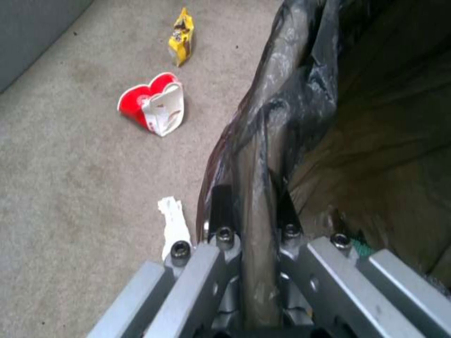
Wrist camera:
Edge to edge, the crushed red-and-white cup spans 11.4 cm.
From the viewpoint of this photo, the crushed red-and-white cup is 45.3 cm away.
